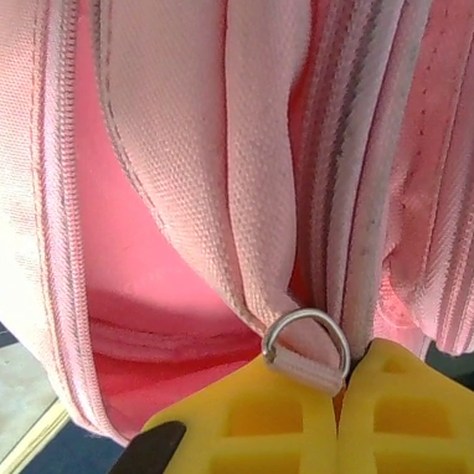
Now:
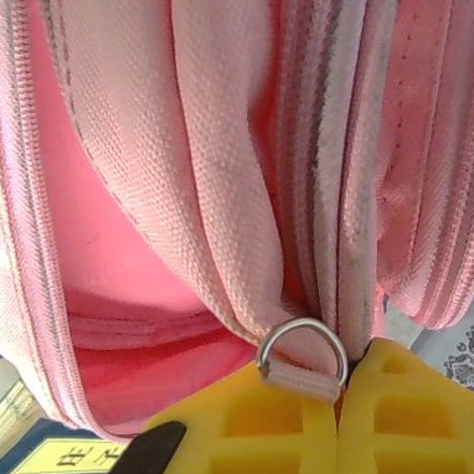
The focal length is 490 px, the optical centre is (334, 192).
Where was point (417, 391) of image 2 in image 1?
on the gripper
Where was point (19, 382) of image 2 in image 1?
hidden
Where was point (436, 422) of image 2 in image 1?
on the gripper
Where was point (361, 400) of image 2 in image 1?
on the gripper
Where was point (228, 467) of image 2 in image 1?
on the gripper
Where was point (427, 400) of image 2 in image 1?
on the gripper
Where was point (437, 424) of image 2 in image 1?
on the gripper
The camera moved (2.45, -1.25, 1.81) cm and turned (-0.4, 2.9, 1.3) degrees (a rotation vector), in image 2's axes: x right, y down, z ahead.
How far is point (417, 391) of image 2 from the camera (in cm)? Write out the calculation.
Same point in image 1: it moves with the camera, so can't triangulate
Depth by eye ≈ 7.2 cm
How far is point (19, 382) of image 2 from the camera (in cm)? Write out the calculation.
Same point in image 1: hidden, so can't triangulate
Depth by eye ≈ 26.5 cm
